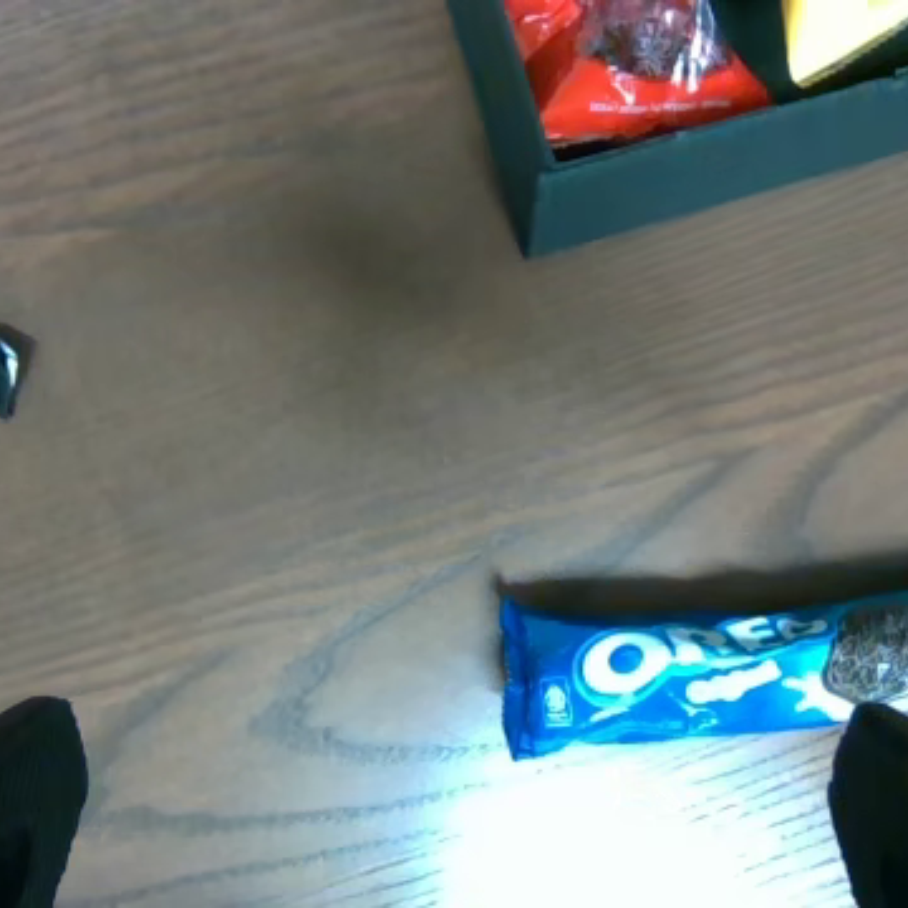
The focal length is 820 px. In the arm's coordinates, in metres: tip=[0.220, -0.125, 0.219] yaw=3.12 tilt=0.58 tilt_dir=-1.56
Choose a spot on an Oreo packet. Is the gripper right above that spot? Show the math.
Oreo packet: pixel (626, 682)
Going straight down, the gripper lands at: (458, 612)
Offset right in the image ≈ 0.057 m
Offset up in the image ≈ -0.020 m
Image right, in the arm's axes = (cos(yaw), sin(yaw)) = (cos(3.12), sin(3.12)) = (-1.000, 0.022)
Image up, in the arm's axes = (-sin(yaw), cos(yaw)) = (-0.022, -1.000)
Move = offset right × image right + offset up × image up = 0.057 × (-1.000, 0.022) + (-0.020) × (-0.022, -1.000) = (-0.057, 0.021) m
Target = tip + move = (0.220, -0.125) + (-0.057, 0.021) = (0.163, -0.104) m
Distance to move = √((-0.057)² + 0.021²) = 0.061 m
Lined up (within 0.02 m)? 0.061 ≥ 0.02, so no
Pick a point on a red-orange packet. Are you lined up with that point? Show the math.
Red-orange packet: pixel (636, 74)
Going straight down, the gripper lands at: (458, 612)
Offset right in the image ≈ 0.060 m
Offset up in the image ≈ 0.188 m
Image right, in the arm's axes = (cos(yaw), sin(yaw)) = (cos(3.12), sin(3.12)) = (-1.000, 0.022)
Image up, in the arm's axes = (-sin(yaw), cos(yaw)) = (-0.022, -1.000)
Move = offset right × image right + offset up × image up = 0.060 × (-1.000, 0.022) + 0.188 × (-0.022, -1.000) = (-0.064, -0.187) m
Target = tip + move = (0.220, -0.125) + (-0.064, -0.187) = (0.156, -0.312) m
Distance to move = √((-0.064)² + (-0.187)²) = 0.198 m
Lined up (within 0.02 m)? 0.198 ≥ 0.02, so no
